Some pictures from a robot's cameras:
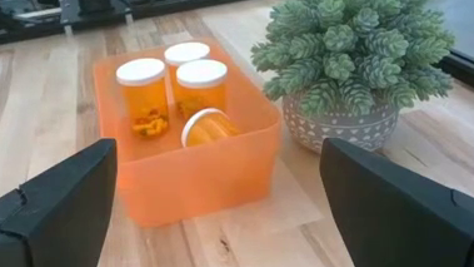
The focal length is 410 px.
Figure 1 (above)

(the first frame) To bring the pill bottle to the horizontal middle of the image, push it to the right.
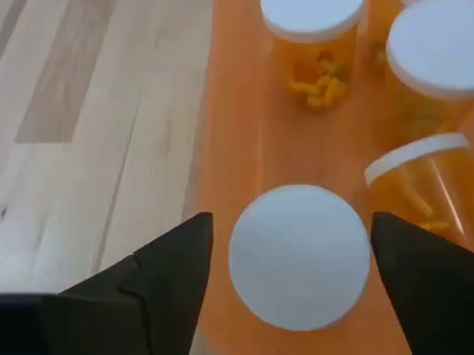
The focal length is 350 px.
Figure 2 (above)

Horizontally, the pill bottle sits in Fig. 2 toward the right.
